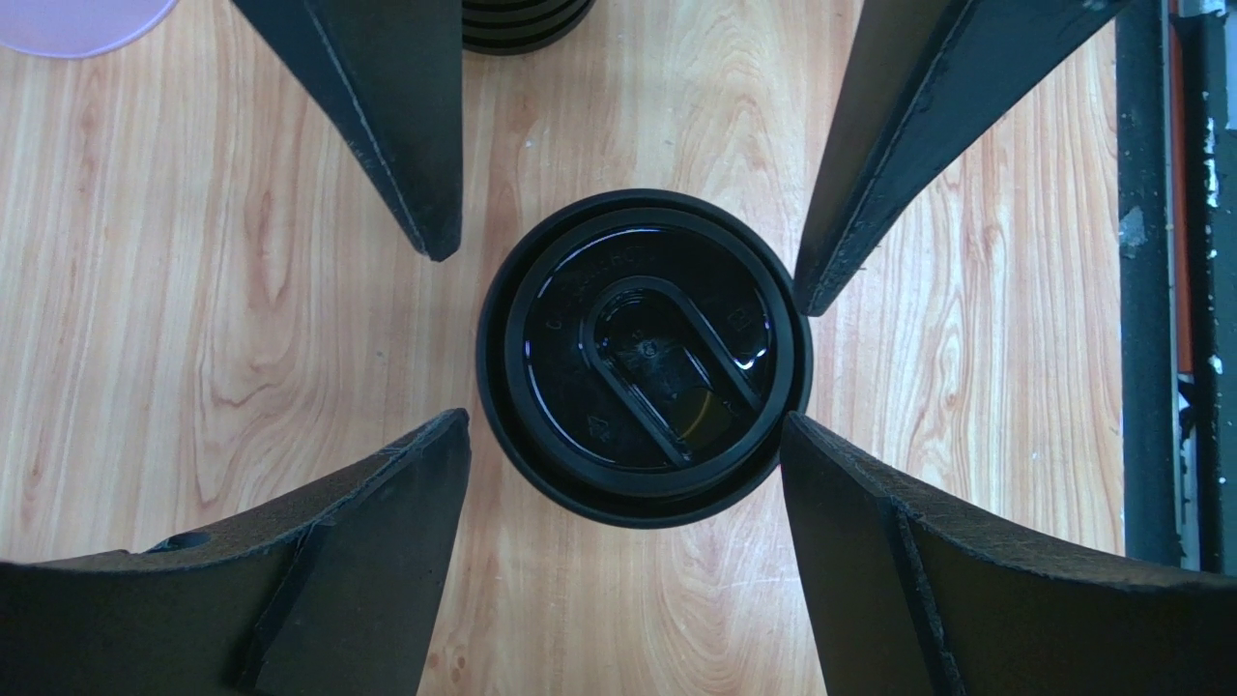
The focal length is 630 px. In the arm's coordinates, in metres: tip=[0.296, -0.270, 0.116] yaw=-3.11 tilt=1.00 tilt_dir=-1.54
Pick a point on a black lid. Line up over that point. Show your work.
Black lid: at (646, 344)
Going straight down, the gripper lands at: (624, 433)
Offset right in the image ≈ 0.005 m
Offset up in the image ≈ 0.022 m
Image right, in the arm's axes = (cos(yaw), sin(yaw)) = (cos(-3.11), sin(-3.11)) = (-1.000, -0.032)
Image up, in the arm's axes = (-sin(yaw), cos(yaw)) = (0.032, -1.000)
Move = offset right × image right + offset up × image up = 0.005 × (-1.000, -0.032) + 0.022 × (0.032, -1.000) = (-0.004, -0.022) m
New position = tip + move = (0.296, -0.270) + (-0.004, -0.022) = (0.292, -0.292) m
Length of the move = √((-0.004)² + (-0.022)²) = 0.022 m
Lined up already (within 0.02 m)? 0.022 ≥ 0.02, so no
